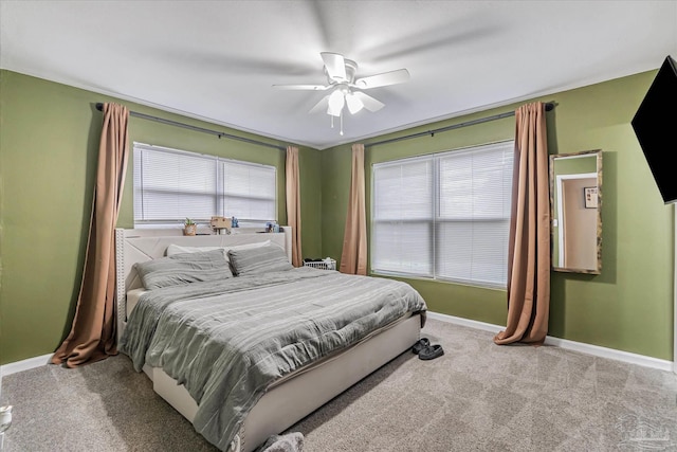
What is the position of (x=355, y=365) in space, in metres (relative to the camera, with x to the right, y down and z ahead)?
(0.13, 1.07, 2.29)

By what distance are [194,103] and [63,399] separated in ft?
9.54

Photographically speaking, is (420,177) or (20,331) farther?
(420,177)

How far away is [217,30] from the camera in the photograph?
209 centimetres

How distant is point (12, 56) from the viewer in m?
2.38

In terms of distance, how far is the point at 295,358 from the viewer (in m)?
1.78

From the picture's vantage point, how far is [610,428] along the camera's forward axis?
6.05 ft

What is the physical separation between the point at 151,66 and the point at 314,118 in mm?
1814

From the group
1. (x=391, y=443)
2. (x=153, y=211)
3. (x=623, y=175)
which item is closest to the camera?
(x=391, y=443)

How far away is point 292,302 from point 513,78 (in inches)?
114

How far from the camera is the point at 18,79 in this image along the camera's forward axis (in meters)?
2.58

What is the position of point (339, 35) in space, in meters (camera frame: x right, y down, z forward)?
(0.00, -1.37, 2.14)

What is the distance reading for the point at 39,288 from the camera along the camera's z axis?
106 inches

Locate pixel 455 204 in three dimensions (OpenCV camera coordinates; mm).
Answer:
(1503, -272, 3832)

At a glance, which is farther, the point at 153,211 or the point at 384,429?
the point at 153,211

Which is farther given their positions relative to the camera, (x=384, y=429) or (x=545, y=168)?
(x=545, y=168)

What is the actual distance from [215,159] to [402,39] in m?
2.78

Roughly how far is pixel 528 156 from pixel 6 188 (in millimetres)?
4880

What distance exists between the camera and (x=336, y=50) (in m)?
2.32

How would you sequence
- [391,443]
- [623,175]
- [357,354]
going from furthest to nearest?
[623,175], [357,354], [391,443]

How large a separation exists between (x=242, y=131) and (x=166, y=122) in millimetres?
1026

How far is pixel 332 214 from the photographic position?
5.16 meters

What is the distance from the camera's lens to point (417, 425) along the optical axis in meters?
1.89
